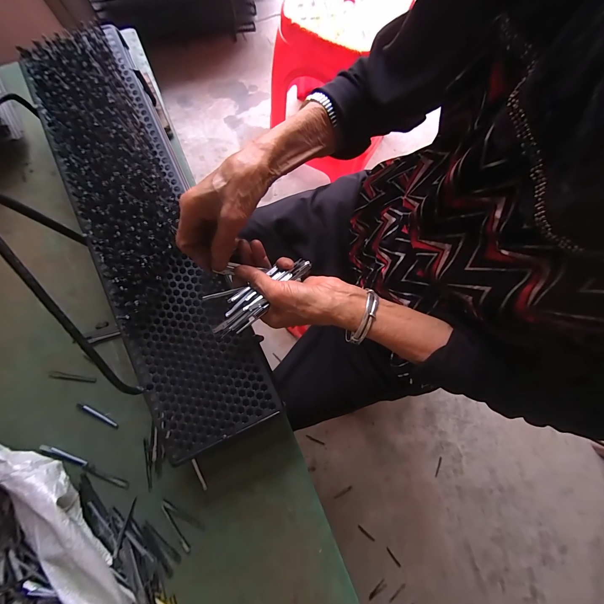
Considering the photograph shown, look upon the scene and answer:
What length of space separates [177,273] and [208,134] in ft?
3.551

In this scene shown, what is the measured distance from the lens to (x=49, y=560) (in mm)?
300

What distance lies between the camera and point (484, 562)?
87.6 centimetres

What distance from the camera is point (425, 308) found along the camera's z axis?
0.359 metres

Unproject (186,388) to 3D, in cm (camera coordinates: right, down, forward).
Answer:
(-13.9, 10.4, 33.5)

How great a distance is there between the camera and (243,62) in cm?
127.8

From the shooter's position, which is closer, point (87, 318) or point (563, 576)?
point (87, 318)

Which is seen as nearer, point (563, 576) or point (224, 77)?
point (563, 576)

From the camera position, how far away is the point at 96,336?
0.397 meters

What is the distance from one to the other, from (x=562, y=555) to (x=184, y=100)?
2.204 m

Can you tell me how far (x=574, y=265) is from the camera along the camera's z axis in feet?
0.582

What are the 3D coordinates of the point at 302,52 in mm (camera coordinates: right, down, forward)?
(2, -673, 751)

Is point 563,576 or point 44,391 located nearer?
point 44,391

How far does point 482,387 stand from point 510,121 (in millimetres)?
234

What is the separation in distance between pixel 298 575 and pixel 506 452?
3.084ft

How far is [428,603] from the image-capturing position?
88.3 cm

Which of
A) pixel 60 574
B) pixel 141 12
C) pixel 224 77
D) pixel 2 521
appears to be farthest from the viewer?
pixel 224 77

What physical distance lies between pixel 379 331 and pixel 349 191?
0.287 meters

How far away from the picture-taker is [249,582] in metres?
0.361

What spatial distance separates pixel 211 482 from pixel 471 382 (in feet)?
1.130

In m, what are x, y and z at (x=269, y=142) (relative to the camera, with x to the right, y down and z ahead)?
(-0.033, -0.164, 0.286)

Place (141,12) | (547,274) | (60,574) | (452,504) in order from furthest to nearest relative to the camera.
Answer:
(141,12)
(452,504)
(60,574)
(547,274)

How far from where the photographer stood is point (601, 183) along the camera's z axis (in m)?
0.143
